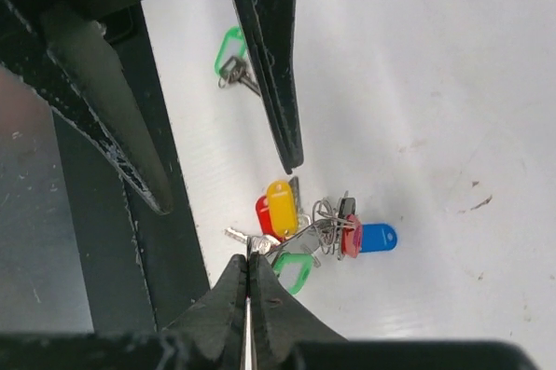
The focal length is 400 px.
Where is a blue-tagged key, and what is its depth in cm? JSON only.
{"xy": [379, 236], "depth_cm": 31.5}
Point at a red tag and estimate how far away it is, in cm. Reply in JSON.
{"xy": [352, 234], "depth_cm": 30.8}
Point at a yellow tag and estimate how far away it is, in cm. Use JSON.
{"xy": [277, 192], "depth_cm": 34.5}
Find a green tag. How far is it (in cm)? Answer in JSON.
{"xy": [233, 43], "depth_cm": 37.1}
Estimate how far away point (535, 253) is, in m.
0.29
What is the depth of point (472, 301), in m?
0.30
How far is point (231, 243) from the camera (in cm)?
36.0
